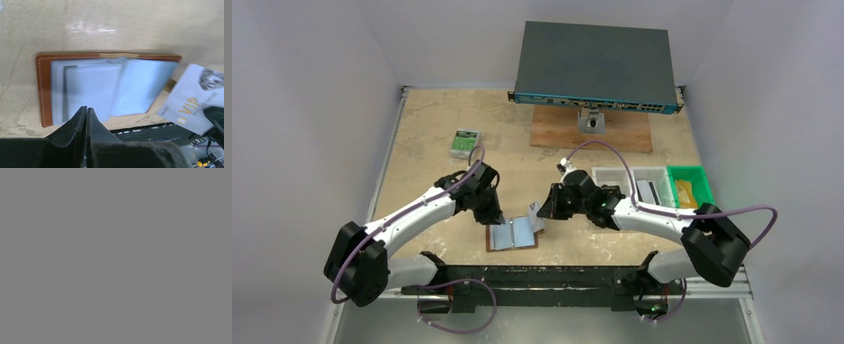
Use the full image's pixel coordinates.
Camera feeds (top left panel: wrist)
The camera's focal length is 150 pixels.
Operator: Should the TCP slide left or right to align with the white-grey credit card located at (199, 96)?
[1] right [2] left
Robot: 1
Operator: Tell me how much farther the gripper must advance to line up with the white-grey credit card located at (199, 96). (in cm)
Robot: 0.8 cm
